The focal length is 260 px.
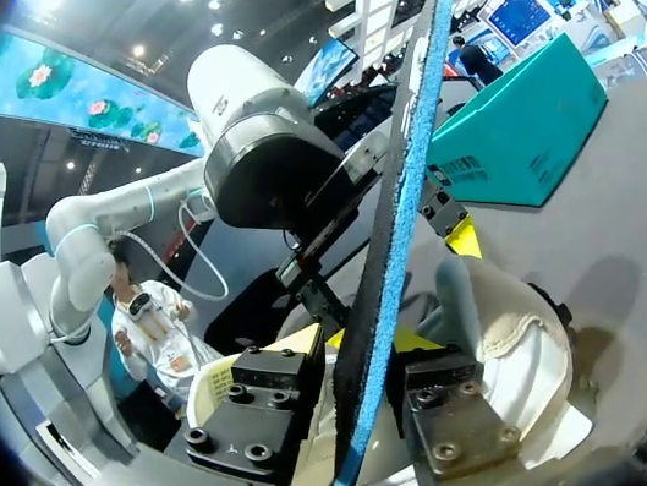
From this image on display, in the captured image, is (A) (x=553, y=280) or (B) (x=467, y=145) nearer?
(A) (x=553, y=280)

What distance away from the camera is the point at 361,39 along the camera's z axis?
18.817 feet

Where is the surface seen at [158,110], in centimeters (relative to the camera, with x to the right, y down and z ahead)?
(-401.5, -300.3, 464.1)

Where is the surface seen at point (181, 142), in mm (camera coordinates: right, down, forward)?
(-3919, -2624, 5912)

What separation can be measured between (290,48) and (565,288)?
7.534 m

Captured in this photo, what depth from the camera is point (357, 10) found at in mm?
4927

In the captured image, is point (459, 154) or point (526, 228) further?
point (459, 154)

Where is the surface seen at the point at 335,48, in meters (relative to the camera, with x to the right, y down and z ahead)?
(0.179, -5.392, 5.757)

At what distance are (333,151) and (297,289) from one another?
10.3cm

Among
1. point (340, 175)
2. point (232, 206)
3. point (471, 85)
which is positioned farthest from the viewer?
point (471, 85)

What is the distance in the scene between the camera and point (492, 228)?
30.1 centimetres

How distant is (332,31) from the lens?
5390 millimetres

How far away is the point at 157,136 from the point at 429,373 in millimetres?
7171

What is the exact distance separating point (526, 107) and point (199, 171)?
0.692 m

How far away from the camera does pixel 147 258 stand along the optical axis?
14.657 ft

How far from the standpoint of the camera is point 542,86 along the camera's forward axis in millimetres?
195

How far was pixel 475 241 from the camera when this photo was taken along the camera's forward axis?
0.119 meters

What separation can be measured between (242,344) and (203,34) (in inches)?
234.82

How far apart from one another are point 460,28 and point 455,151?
848.4 centimetres

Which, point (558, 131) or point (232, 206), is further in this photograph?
point (558, 131)

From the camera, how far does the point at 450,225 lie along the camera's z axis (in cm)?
12.6

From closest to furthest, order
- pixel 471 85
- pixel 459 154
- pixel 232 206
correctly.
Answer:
pixel 232 206, pixel 459 154, pixel 471 85

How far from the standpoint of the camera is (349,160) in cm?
15.4
